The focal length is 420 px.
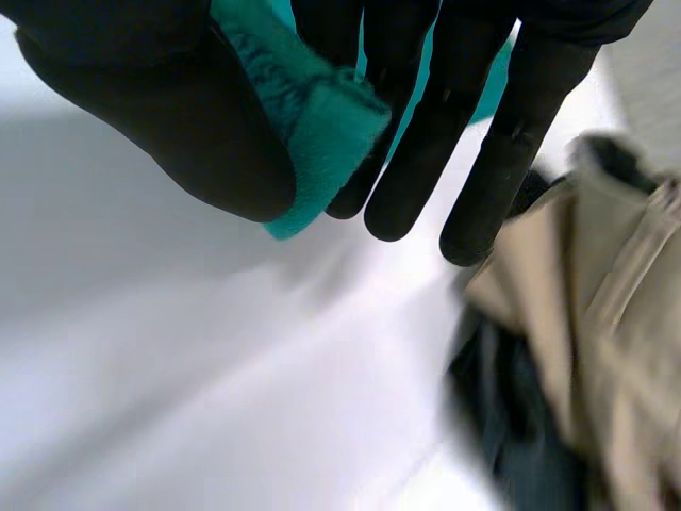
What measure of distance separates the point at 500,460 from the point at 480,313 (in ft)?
0.32

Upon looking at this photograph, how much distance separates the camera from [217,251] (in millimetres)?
170

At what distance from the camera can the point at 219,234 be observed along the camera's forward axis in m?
0.17

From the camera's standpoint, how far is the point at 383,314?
0.22 metres

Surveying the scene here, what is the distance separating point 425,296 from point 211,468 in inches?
5.65

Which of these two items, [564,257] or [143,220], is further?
[564,257]

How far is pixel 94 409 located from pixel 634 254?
215 millimetres

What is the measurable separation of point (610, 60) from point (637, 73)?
3.8 centimetres

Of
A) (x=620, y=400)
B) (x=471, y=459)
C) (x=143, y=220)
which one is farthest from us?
(x=471, y=459)

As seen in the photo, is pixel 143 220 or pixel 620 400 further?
pixel 620 400

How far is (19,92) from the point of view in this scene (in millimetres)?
136

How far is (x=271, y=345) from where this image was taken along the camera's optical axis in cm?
17.9

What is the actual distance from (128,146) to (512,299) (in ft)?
0.64

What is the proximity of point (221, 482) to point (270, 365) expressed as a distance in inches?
1.83

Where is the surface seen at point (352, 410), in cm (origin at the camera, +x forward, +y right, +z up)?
(19.9, 0.8, -7.5)

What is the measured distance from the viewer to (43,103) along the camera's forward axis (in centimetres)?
14.0

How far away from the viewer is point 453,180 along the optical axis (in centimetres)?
27.9

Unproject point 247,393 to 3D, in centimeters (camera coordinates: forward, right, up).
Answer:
(16.9, -3.6, -5.7)

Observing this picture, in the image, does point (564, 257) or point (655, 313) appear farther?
point (564, 257)

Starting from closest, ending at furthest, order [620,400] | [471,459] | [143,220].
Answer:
[143,220] → [620,400] → [471,459]

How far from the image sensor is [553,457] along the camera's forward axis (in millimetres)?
221

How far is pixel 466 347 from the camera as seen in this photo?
0.25 metres

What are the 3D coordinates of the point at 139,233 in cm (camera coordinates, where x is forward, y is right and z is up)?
(15.3, -7.2, 0.7)
